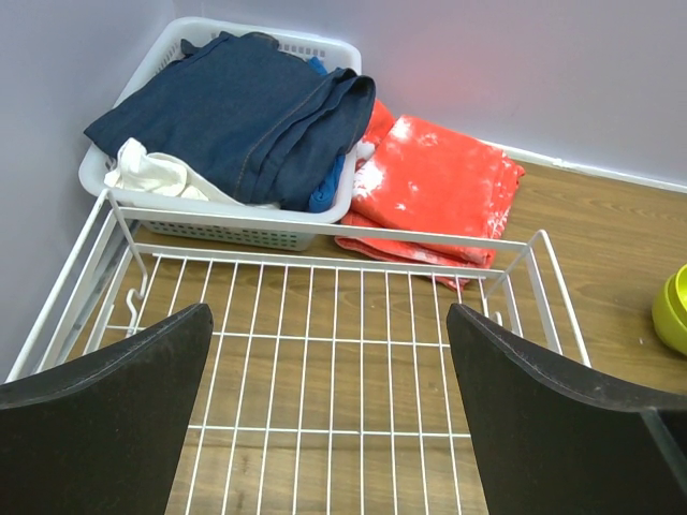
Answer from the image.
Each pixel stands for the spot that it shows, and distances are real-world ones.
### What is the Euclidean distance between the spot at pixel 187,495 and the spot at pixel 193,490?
0.2 in.

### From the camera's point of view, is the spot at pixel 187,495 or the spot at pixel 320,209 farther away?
The spot at pixel 320,209.

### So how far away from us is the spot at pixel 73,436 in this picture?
3.0 in.

